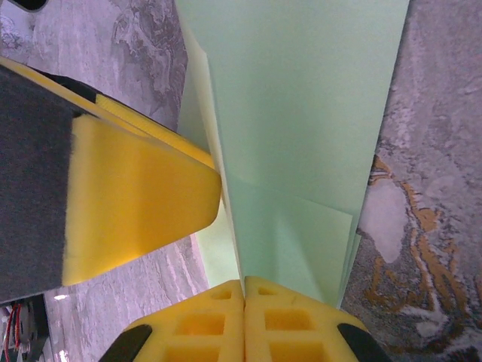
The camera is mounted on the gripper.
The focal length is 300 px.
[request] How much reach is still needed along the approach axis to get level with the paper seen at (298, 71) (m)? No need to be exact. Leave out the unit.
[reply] 0.03
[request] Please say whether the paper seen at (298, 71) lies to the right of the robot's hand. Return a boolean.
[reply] true
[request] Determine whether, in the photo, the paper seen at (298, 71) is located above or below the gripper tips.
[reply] above
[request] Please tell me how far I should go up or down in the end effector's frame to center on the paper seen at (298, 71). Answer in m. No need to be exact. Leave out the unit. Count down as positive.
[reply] -0.06
